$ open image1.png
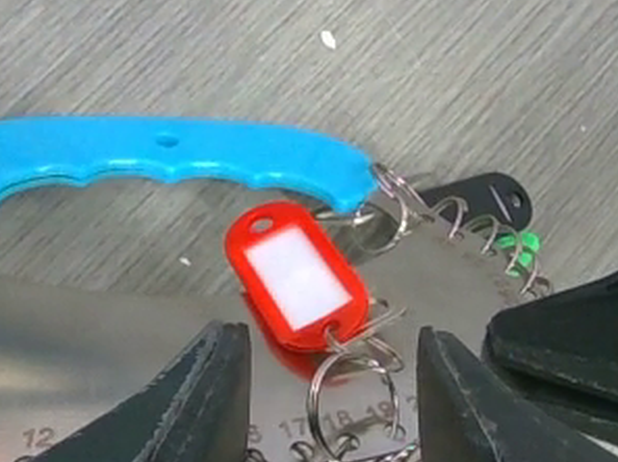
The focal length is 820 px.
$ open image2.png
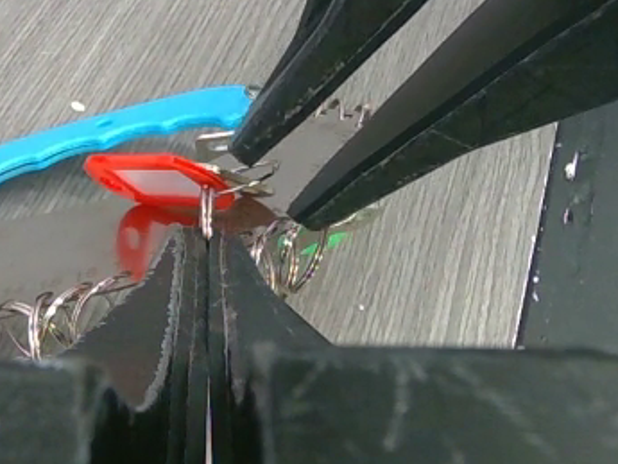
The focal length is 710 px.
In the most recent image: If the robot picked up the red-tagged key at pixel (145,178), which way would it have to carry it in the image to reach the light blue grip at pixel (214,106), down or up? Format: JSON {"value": "up"}
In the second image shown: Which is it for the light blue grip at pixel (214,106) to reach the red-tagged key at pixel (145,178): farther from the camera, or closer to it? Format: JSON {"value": "closer"}
